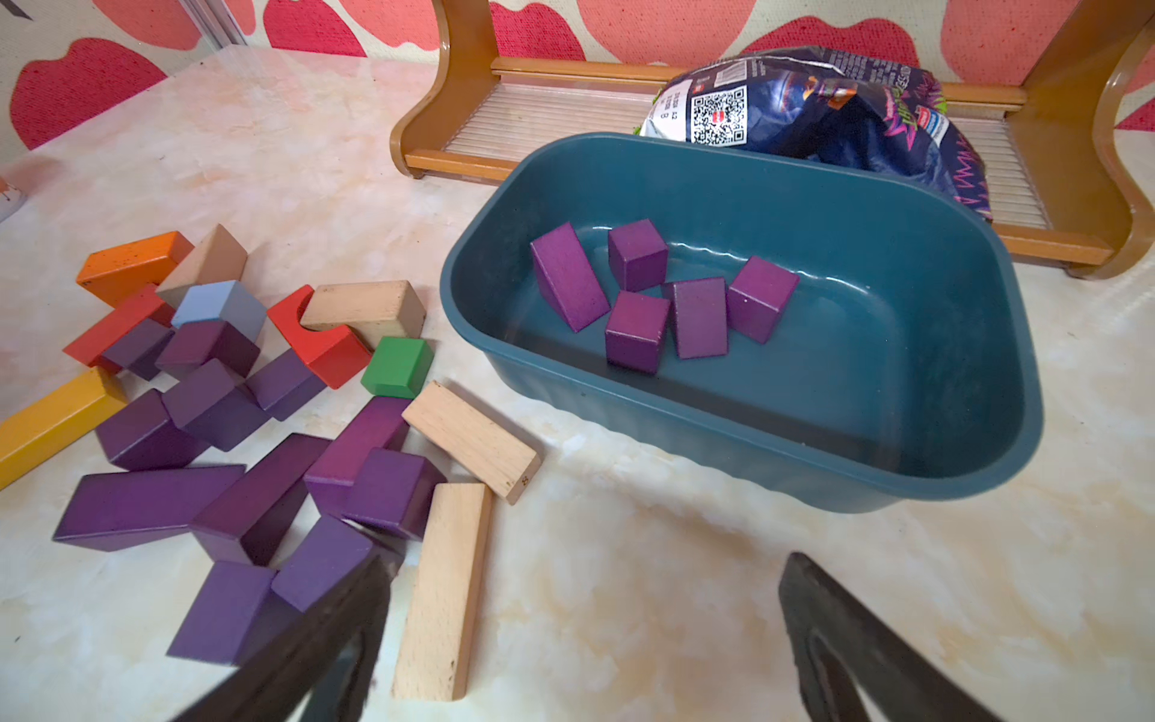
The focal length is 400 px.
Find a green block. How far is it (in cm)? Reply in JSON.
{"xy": [399, 367], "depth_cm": 23.2}
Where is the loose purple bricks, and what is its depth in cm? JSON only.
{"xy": [149, 504], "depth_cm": 19.7}
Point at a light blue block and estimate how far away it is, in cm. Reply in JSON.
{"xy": [219, 304], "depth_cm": 25.2}
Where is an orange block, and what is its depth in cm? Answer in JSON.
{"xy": [130, 263], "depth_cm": 28.1}
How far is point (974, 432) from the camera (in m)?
0.155
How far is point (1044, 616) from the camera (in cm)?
16.0
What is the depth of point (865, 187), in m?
0.215
